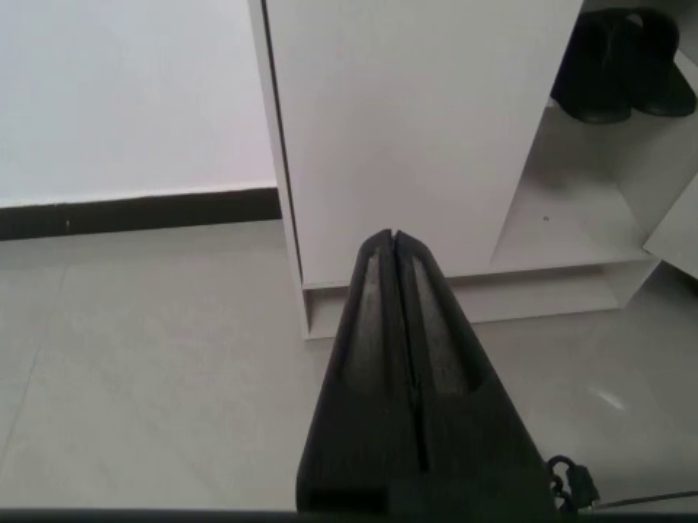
- I need the actual distance from the surface at <277, 50> to the surface at <669, 346>, not the on-screen one. Answer in millimeters.
- roughly 636 mm
- I'm trying to tell which is farther from the camera, the surface at <265, 438> or the surface at <284, 262>.
- the surface at <284, 262>
- Has the surface at <669, 346> got more than 330 mm of space between it and the camera? True or false?
- true
- How far is the surface at <265, 438> to the surface at <114, 238>? Answer in millimeters.
- roughly 375 mm
- Distance of the surface at <58, 80> relative to the surface at <243, 137>? Answer in millimeters.
- roughly 215 mm
